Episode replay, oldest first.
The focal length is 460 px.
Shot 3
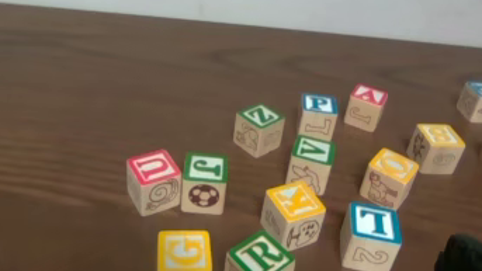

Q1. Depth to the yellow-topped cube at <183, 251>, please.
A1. about 26.2 centimeters

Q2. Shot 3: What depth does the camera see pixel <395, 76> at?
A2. about 53.0 centimeters

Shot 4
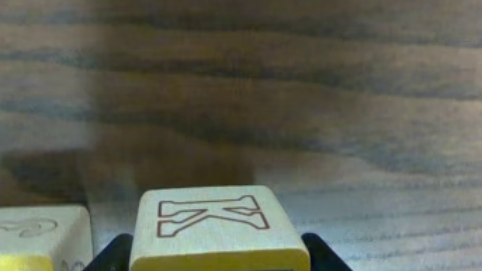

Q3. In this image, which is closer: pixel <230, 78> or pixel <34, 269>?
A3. pixel <34, 269>

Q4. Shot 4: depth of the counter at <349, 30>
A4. about 11.8 centimeters

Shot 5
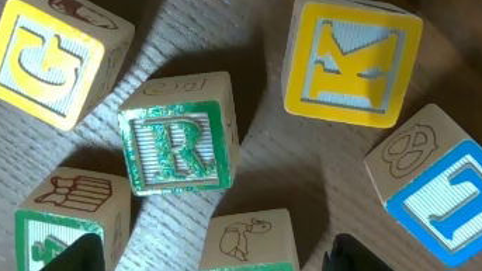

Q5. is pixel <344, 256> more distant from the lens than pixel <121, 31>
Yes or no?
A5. no

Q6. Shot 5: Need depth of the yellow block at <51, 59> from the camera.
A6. about 12.2 centimeters

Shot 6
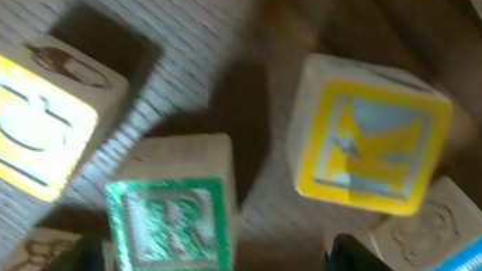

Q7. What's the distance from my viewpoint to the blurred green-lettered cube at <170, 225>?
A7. about 11.7 centimeters

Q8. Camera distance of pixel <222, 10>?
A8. about 12.7 centimeters

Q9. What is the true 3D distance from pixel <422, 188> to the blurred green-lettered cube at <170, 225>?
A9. about 6.1 centimeters

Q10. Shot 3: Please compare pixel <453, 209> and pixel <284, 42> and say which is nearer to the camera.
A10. pixel <453, 209>

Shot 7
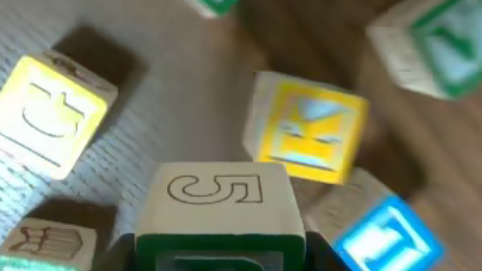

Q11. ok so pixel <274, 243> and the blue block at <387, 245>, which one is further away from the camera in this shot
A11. the blue block at <387, 245>

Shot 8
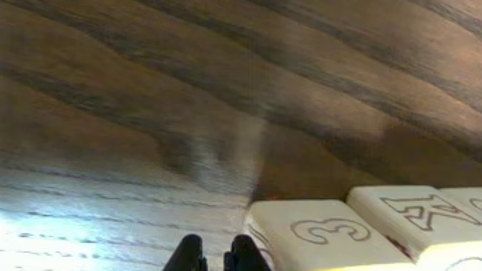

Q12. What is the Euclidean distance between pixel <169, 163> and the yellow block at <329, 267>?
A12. about 4.3 centimeters

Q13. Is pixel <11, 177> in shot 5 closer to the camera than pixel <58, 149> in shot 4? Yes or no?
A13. no

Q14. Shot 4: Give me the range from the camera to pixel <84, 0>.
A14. about 11.1 centimeters

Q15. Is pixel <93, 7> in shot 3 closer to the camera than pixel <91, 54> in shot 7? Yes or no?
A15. no

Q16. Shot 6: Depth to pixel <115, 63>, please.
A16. about 13.3 centimeters

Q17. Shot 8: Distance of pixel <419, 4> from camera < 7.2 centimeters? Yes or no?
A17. no

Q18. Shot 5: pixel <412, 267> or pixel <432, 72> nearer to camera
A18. pixel <432, 72>

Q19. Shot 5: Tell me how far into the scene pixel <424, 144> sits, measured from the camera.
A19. about 13.6 centimeters

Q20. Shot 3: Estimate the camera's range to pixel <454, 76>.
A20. about 54.5 centimeters

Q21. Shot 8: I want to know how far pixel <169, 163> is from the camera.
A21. about 11.0 centimeters

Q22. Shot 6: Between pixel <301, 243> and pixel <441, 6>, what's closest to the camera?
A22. pixel <441, 6>

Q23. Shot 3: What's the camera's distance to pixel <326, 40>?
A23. about 59.3 centimeters

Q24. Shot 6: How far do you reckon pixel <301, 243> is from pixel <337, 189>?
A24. about 4.7 centimeters

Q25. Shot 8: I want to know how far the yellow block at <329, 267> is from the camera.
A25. about 9.8 centimeters

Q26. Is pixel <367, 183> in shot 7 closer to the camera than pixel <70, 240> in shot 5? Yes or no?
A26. no

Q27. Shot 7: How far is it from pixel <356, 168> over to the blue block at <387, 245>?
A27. about 3.4 centimeters

